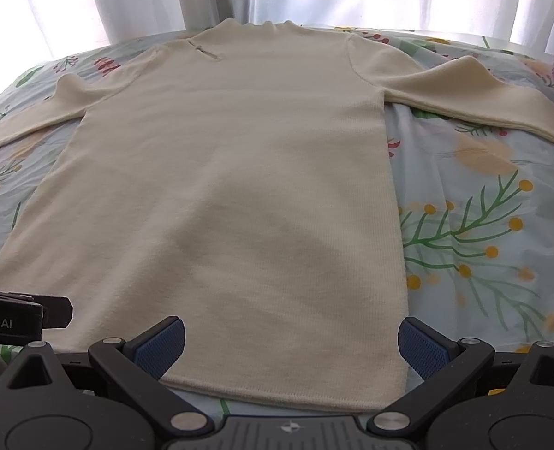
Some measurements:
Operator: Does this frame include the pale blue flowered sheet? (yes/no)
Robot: yes
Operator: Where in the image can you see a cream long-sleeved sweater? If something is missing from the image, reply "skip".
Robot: (231, 186)
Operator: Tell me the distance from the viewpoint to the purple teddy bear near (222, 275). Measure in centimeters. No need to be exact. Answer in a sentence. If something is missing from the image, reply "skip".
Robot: skip
